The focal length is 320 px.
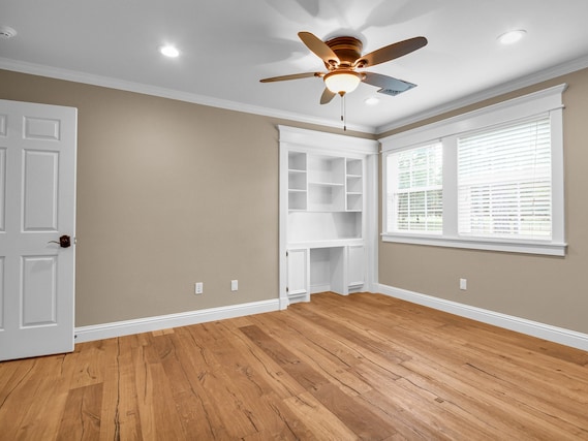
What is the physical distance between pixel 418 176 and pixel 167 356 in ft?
12.7

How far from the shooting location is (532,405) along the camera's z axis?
204 centimetres

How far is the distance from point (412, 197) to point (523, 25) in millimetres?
2556

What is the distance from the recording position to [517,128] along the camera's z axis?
3.41 m

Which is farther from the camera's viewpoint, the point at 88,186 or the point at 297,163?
the point at 297,163

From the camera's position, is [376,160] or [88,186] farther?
[376,160]

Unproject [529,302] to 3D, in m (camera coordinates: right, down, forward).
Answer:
(2.43, 0.84, 3.29)

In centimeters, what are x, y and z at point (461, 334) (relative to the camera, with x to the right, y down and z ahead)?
(174, 118, 331)

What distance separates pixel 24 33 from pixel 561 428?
4527 millimetres

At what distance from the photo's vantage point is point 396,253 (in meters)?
4.84

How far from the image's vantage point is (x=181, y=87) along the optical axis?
3490mm

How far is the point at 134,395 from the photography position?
7.28 ft

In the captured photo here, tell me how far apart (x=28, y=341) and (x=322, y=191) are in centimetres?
396

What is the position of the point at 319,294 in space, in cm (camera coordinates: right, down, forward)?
(41, 118, 507)

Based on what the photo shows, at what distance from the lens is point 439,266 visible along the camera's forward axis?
4188 millimetres

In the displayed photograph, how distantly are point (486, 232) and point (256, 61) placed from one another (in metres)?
3.13

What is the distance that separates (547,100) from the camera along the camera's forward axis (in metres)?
3.13

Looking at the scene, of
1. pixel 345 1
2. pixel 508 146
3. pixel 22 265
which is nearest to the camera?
pixel 345 1

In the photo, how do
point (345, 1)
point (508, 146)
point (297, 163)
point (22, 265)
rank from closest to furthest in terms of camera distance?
point (345, 1), point (22, 265), point (508, 146), point (297, 163)

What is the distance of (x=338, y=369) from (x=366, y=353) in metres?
0.41

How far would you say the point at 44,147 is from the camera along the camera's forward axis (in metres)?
2.86

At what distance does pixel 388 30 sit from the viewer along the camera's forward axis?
245 centimetres
